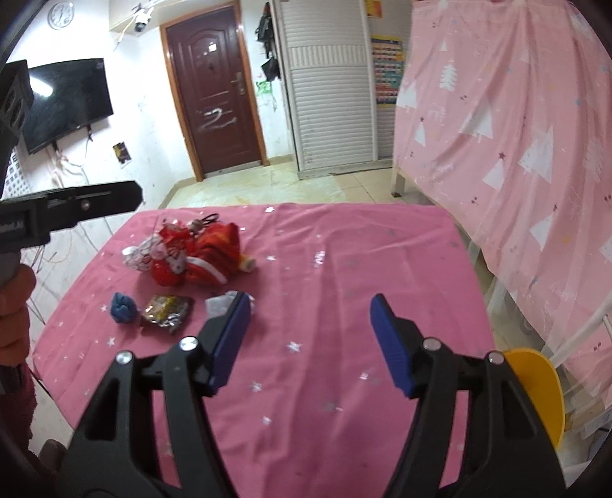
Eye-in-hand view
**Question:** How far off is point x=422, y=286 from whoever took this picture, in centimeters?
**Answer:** 19.7 centimeters

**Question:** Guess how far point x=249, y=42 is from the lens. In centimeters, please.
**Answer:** 170.7 centimeters

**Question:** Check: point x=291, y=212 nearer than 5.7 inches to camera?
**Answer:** No

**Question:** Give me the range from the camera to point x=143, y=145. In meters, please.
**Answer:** 1.799 meters

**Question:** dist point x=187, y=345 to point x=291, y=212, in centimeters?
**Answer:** 25.4 centimeters

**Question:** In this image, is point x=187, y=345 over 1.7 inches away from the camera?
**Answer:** Yes

